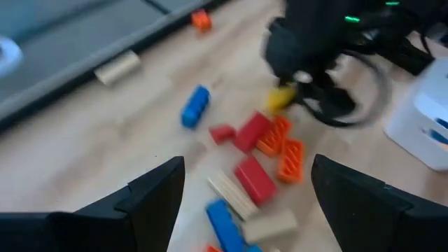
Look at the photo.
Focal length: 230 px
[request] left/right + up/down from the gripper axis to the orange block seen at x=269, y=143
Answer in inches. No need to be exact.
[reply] right by 2in / down by 3in
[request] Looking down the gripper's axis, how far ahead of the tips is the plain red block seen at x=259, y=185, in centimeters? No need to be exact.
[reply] 17cm
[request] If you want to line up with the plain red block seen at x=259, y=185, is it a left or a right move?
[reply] right
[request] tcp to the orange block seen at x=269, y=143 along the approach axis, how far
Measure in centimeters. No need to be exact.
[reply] 23cm
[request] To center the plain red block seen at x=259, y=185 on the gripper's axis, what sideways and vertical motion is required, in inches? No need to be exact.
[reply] right by 1in / down by 5in
